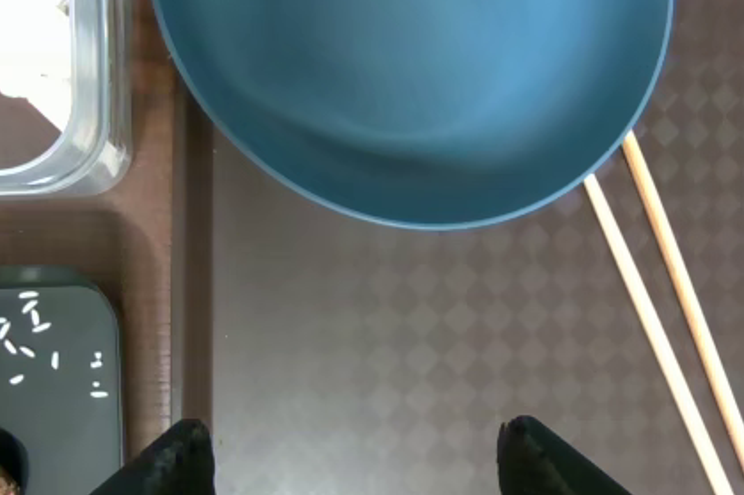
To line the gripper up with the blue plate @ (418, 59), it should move 2.7 centimeters right and 3.3 centimeters up.
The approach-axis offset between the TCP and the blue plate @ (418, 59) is 19.8 centimeters.
